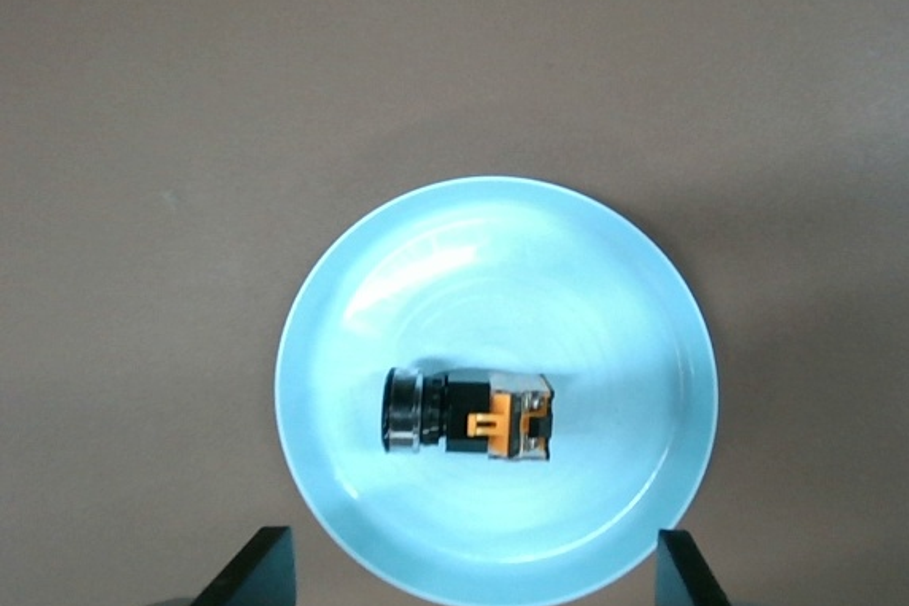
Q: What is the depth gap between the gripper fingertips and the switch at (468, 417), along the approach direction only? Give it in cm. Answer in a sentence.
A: The remaining forward travel before the fingers are even with the switch at (468, 417) is 7.8 centimetres.
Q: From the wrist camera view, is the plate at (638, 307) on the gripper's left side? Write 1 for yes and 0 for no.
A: 0
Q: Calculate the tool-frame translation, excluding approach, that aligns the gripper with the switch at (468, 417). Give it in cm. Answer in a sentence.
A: The alignment correction needed for the switch at (468, 417) in the tool frame is 0.8 centimetres to the left and 2.1 centimetres up.
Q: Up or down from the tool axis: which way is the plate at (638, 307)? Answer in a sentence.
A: In the gripper's own frame, the vertical direction toward the plate at (638, 307) is up.
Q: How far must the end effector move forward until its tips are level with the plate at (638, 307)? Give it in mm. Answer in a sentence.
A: Only counting the approach direction, the plate at (638, 307) is forward of the fingertip plane by 99 millimetres.
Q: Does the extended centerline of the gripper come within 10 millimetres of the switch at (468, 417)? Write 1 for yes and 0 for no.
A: 0
